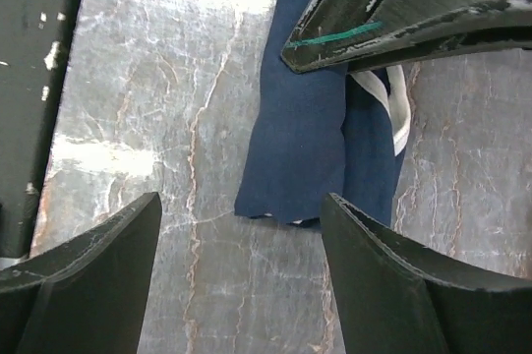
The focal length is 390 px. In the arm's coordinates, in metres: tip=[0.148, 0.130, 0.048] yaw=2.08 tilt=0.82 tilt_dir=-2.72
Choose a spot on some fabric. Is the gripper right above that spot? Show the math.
Fabric: at (330, 132)
Where the gripper would land: (232, 191)
Offset right in the picture ≈ 0.041 m
Offset up in the picture ≈ 0.030 m
Picture right, in the arm's axes = (cos(yaw), sin(yaw)) = (cos(2.08), sin(2.08)) = (-0.487, 0.873)
Picture up, in the arm's axes = (-sin(yaw), cos(yaw)) = (-0.873, -0.487)
Move = offset right × picture right + offset up × picture up = 0.041 × (-0.487, 0.873) + 0.030 × (-0.873, -0.487) = (-0.046, 0.021) m
Target = tip + move = (0.148, 0.130) + (-0.046, 0.021) = (0.102, 0.151) m
Distance to move = √((-0.046)² + 0.021²) = 0.051 m
Lined up (within 0.02 m)? 0.051 ≥ 0.02, so no
